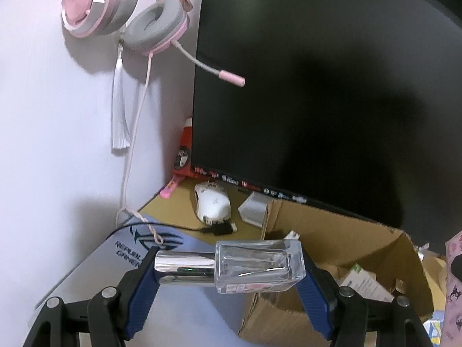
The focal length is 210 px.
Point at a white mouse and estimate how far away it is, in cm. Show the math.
Position in the image: (212, 198)
Edges: (196, 204), (229, 201)
Size in the image = √((229 - 196)² + (204 - 201)²) = 33 px
Physical size ≈ 5.9 cm
Distance from the camera = focal length × physical size / size in the image = 210 × 5.9 / 33 = 37.5 cm
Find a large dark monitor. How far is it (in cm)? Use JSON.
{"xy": [368, 107], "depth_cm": 18.8}
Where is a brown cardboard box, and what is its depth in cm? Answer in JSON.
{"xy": [337, 242], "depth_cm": 27.7}
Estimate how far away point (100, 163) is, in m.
0.288
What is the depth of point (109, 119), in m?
0.274
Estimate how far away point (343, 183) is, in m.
0.254
